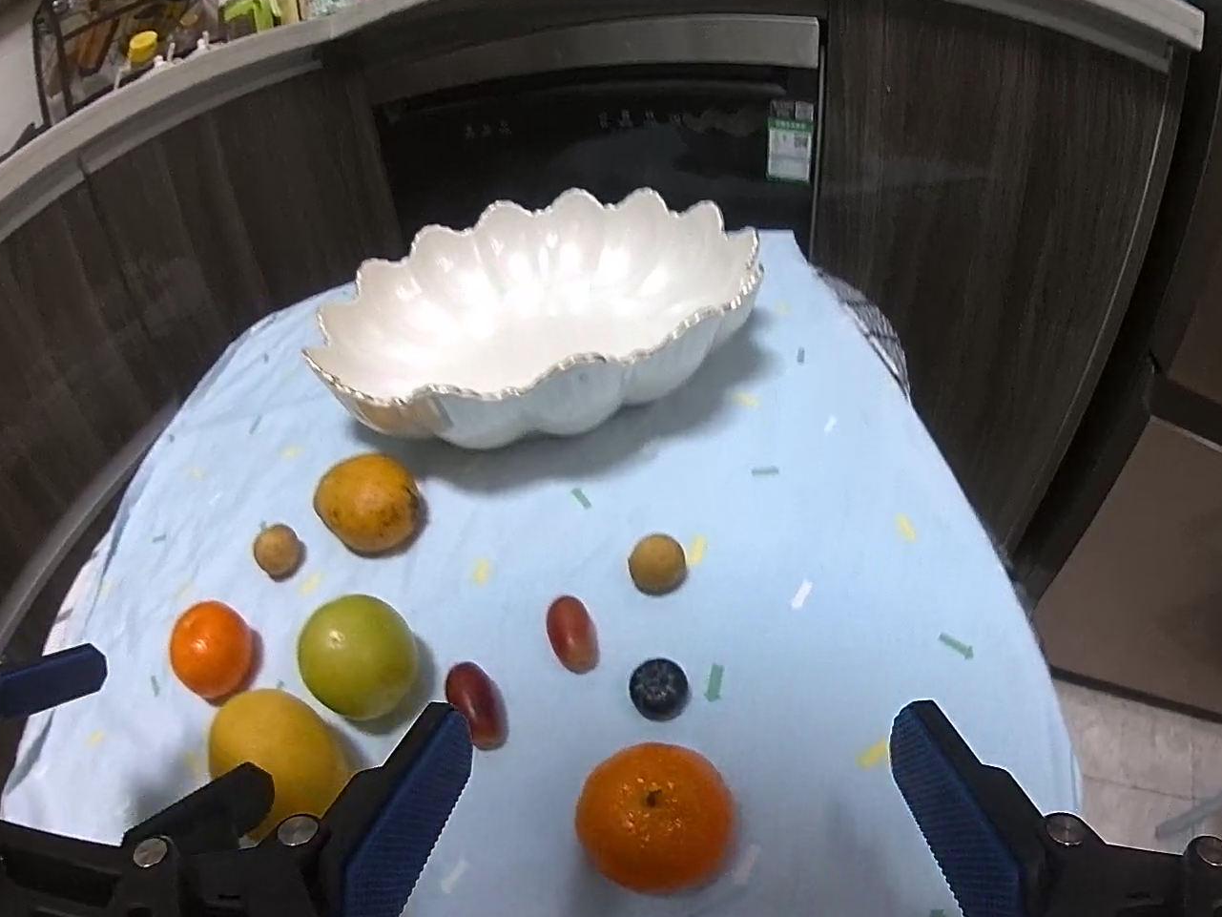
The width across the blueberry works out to 2.1 centimeters.
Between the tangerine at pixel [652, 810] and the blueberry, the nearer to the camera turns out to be the tangerine.
